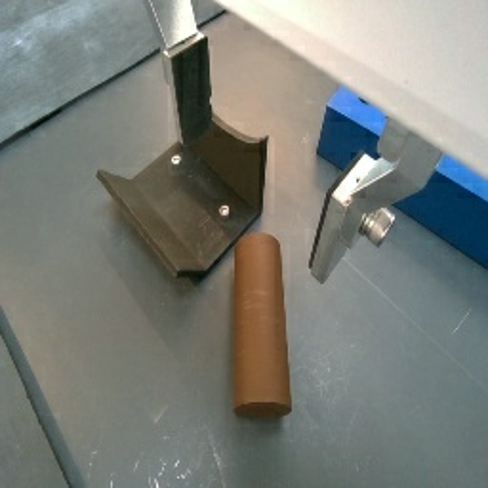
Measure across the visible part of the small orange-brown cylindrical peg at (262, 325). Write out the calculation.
Real size ≈ 3.6 cm
Endpoints: (235, 325), (284, 325)
Size in the image = 284 - 235 = 49 px
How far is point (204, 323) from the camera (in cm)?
25.2
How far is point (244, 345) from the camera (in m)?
0.206
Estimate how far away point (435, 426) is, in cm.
21.7
